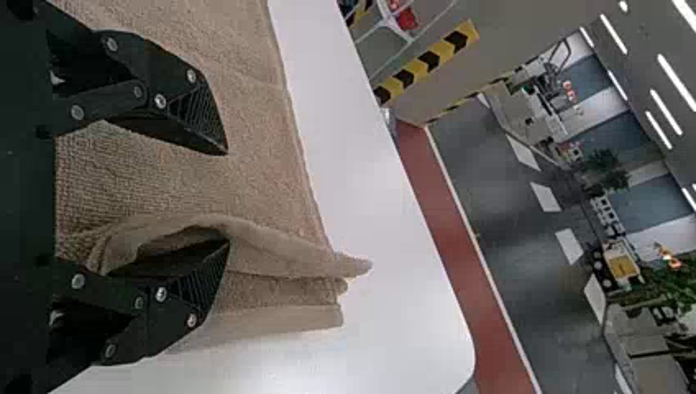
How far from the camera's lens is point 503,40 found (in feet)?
7.15

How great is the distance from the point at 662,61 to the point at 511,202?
4773 millimetres

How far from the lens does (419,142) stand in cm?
301.8

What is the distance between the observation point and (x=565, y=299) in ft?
14.47

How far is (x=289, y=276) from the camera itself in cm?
24.8

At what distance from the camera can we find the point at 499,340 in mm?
2533

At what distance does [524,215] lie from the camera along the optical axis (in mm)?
4685

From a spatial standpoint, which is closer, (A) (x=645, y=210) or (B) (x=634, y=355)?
(B) (x=634, y=355)

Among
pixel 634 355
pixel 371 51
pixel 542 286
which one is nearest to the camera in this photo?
pixel 371 51

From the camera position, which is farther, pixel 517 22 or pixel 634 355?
pixel 634 355

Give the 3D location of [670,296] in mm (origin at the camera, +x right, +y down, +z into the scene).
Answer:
(5796, 1844, 6463)

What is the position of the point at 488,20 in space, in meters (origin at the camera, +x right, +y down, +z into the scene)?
(0.755, -0.979, 1.980)

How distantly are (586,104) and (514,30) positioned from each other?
10.78 meters

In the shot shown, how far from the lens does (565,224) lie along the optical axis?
22.898 feet

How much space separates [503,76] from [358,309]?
2749 mm

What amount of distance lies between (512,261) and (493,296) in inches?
35.61

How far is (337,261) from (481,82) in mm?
2670

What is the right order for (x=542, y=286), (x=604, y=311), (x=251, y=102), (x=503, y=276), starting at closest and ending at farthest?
(x=251, y=102)
(x=503, y=276)
(x=542, y=286)
(x=604, y=311)

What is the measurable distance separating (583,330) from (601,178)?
907.0 centimetres

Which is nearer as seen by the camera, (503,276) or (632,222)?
(503,276)

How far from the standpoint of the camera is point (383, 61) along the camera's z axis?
2353 mm

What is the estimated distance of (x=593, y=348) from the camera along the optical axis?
172.30 inches

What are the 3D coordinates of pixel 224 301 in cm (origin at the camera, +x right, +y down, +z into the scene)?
(-7.7, 6.3, 21.1)
